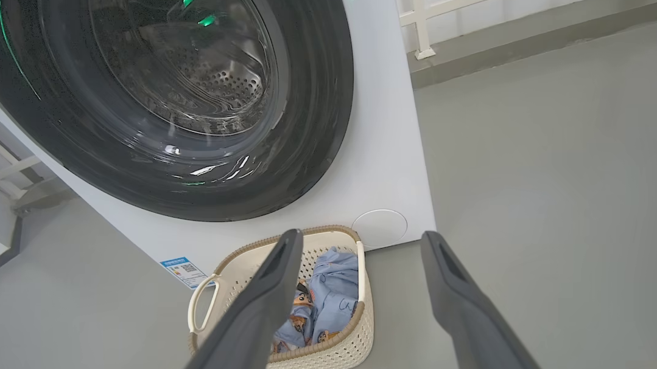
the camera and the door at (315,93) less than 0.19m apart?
No.
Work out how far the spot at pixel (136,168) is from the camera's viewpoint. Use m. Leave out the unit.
0.47
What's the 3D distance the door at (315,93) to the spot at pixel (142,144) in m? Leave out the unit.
0.30
